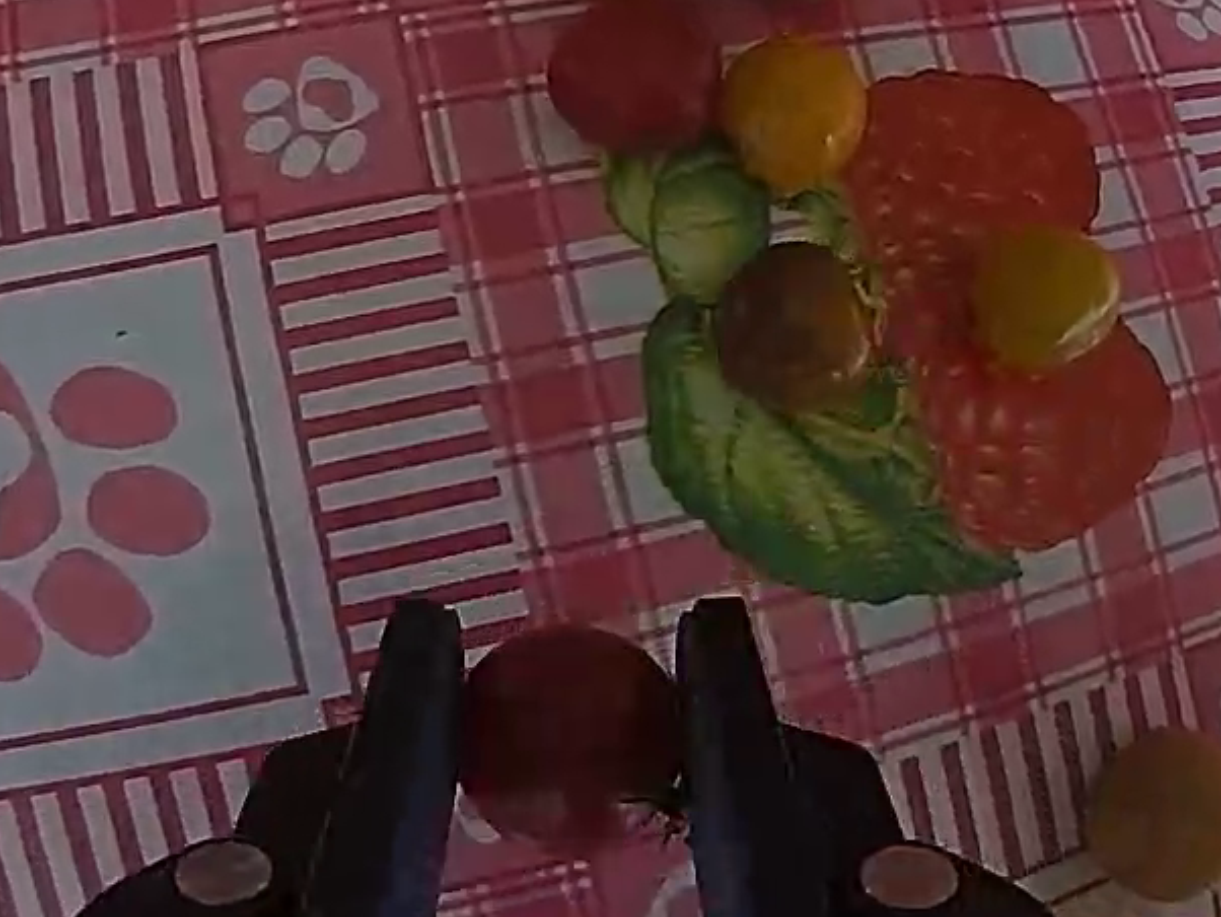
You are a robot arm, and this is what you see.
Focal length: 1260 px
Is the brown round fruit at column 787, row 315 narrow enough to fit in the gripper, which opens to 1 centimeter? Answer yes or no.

No.

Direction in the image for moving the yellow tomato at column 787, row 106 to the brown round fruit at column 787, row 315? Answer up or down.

Down.

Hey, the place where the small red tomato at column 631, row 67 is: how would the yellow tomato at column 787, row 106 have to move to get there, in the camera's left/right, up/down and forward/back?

Left: 2 centimeters, up: 0 centimeters and back: 0 centimeters.

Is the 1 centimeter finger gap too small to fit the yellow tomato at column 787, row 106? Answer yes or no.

Yes.

